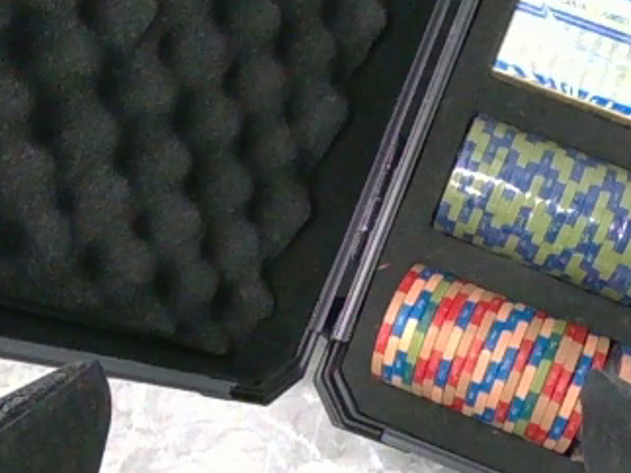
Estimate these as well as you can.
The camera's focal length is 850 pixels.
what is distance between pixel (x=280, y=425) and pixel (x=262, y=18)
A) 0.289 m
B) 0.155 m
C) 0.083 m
B)
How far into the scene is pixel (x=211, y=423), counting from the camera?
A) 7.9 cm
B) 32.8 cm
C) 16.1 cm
B)
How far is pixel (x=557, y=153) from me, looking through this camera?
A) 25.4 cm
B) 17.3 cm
A)
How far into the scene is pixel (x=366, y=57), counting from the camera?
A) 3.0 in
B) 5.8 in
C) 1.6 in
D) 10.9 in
D)
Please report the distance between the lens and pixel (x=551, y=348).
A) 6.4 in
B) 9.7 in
B)
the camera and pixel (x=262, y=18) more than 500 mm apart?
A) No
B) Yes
A)
